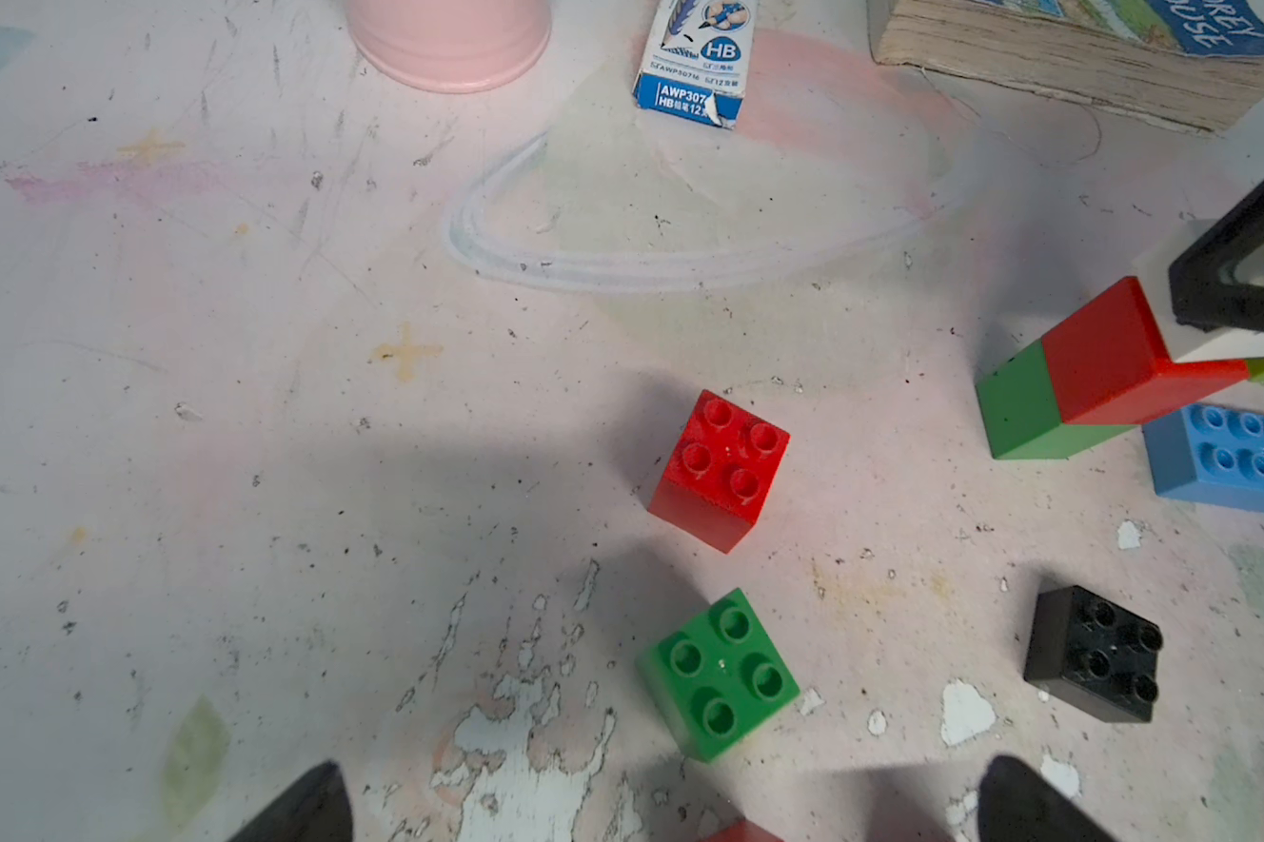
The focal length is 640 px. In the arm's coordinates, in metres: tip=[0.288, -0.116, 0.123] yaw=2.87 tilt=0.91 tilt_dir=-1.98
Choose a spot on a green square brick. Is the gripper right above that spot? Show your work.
Green square brick: at (719, 673)
Spot straight below the gripper: (602, 742)
Offset right in the picture: about 0.027 m
Offset up in the picture: about 0.017 m
Picture right, in the arm's axes = (cos(yaw), sin(yaw)) = (cos(2.87), sin(2.87)) = (-0.963, 0.268)
Picture up, in the arm's axes = (-sin(yaw), cos(yaw)) = (-0.268, -0.963)
Move = offset right * picture right + offset up * picture up = 0.027 * (-0.963, 0.268) + 0.017 * (-0.268, -0.963) = (-0.031, -0.009) m
Goal = tip + move = (0.288, -0.116) + (-0.031, -0.009) = (0.257, -0.125) m
Length of the move = sqrt((-0.031)^2 + (-0.009)^2) = 0.032 m
Lined up (within 0.02 m)? 0.032 >= 0.02, so no
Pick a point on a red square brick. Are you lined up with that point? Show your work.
Red square brick: at (719, 465)
Spot straight below the gripper: (602, 742)
Offset right in the picture: about 0.031 m
Offset up in the picture: about 0.073 m
Picture right, in the arm's axes = (cos(yaw), sin(yaw)) = (cos(2.87), sin(2.87)) = (-0.963, 0.268)
Picture up, in the arm's axes = (-sin(yaw), cos(yaw)) = (-0.268, -0.963)
Move = offset right * picture right + offset up * picture up = 0.031 * (-0.963, 0.268) + 0.073 * (-0.268, -0.963) = (-0.049, -0.062) m
Goal = tip + move = (0.288, -0.116) + (-0.049, -0.062) = (0.239, -0.178) m
Length of the move = sqrt((-0.049)^2 + (-0.062)^2) = 0.079 m
Lined up (within 0.02 m)? 0.079 >= 0.02, so no
